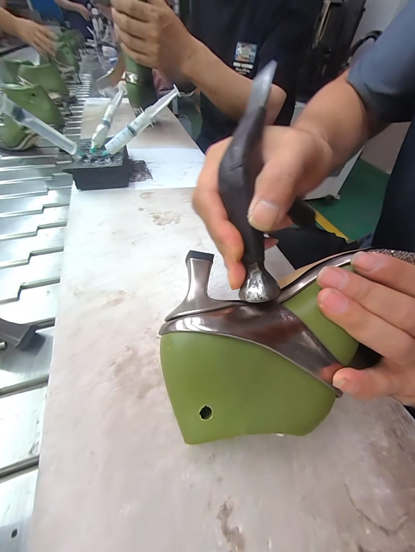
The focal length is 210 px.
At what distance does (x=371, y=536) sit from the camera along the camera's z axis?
4.51 inches

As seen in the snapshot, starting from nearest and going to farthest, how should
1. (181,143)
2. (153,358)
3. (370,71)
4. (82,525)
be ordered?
1. (82,525)
2. (153,358)
3. (370,71)
4. (181,143)

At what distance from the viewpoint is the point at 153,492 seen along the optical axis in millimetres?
122

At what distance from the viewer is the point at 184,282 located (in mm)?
222

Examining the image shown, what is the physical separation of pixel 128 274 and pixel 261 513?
20.6 centimetres

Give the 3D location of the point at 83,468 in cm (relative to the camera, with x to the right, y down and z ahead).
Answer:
(-7.4, 11.5, 12.6)

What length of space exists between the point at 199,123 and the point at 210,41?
2.620 feet

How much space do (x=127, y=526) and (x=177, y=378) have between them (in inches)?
3.04

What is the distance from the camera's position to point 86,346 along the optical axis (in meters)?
0.173

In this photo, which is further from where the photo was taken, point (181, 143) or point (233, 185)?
point (181, 143)

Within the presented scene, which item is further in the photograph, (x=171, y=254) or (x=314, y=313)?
(x=171, y=254)

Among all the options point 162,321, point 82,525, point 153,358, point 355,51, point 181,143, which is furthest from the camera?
point 355,51

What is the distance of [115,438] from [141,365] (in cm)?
4.7

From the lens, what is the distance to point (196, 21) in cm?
64.5

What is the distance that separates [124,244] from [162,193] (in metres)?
0.125

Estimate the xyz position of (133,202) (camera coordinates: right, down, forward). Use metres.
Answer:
(-0.109, -0.108, 0.310)

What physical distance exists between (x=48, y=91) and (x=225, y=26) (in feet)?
1.894

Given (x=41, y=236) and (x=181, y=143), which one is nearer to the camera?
(x=41, y=236)

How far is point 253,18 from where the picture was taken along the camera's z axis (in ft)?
1.729

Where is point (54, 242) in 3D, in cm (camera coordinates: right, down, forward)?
(-23.5, -5.1, 32.4)

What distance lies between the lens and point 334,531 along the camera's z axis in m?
0.116

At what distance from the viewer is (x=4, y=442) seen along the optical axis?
0.173m

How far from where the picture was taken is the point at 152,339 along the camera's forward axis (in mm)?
181
